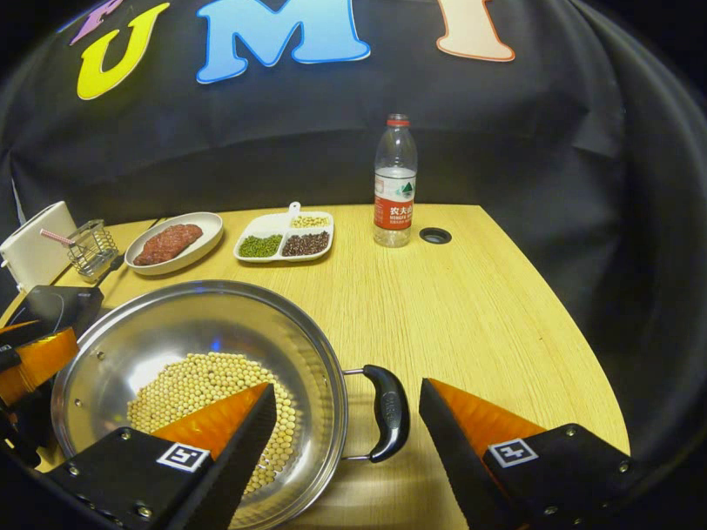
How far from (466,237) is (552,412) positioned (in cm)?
35.3

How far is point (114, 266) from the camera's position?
1.202 ft

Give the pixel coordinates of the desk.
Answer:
[480,318]

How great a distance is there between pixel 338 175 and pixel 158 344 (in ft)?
1.51

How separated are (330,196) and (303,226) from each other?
127 mm

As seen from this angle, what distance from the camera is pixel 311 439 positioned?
17.5 cm

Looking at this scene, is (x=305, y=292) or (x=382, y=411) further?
(x=305, y=292)

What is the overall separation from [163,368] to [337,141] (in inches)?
19.86

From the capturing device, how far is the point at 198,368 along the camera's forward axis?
23.8 cm

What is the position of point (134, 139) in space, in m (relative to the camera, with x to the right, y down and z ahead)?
(-0.513, -0.346, 0.446)

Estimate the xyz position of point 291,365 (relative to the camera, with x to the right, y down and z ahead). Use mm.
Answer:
(-54, 100, 226)

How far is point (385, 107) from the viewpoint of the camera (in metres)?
0.45

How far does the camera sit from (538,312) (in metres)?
0.30

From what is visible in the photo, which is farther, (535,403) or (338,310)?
(338,310)

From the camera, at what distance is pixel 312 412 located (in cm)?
19.3

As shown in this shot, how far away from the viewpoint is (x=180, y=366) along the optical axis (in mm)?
235

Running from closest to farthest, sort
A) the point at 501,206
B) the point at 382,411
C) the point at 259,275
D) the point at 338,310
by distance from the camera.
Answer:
1. the point at 382,411
2. the point at 338,310
3. the point at 259,275
4. the point at 501,206

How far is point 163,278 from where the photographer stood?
38.0 centimetres
